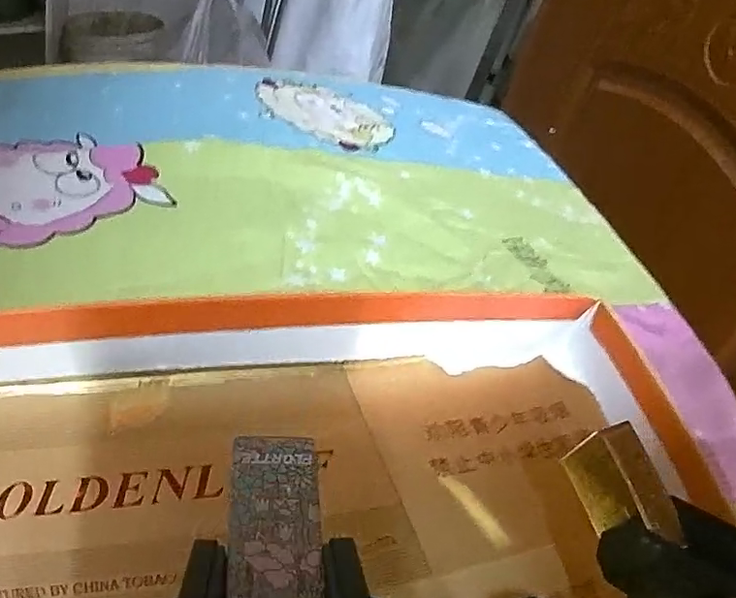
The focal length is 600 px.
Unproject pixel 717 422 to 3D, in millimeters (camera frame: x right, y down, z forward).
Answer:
(185, 55, 270)

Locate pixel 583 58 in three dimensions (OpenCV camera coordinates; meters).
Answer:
(0.331, -0.371, 0.812)

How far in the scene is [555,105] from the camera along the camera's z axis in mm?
886

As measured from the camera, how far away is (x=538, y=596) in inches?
6.34

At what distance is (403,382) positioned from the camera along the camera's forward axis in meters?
0.213

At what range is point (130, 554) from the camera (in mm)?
136

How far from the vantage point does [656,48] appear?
66.5 centimetres

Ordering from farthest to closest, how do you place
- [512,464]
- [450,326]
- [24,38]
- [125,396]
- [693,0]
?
[24,38] > [693,0] > [450,326] > [512,464] > [125,396]

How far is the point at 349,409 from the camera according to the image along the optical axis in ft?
0.644

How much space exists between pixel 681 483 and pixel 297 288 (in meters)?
0.170

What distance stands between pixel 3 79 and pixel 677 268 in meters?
0.698

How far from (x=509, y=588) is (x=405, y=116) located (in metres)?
0.345

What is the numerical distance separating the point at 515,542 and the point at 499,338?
0.274ft

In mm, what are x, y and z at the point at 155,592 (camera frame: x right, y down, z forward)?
(-53, 74, 131)

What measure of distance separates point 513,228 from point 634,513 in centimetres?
21.9

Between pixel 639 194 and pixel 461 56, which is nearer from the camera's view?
pixel 639 194

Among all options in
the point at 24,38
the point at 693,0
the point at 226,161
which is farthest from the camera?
the point at 24,38

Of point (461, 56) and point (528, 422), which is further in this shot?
point (461, 56)

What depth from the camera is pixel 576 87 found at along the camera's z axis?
0.831m

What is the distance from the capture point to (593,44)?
78.4 centimetres

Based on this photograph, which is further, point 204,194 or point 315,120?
point 315,120

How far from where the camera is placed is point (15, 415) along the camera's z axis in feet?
0.511

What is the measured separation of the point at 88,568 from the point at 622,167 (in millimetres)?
784
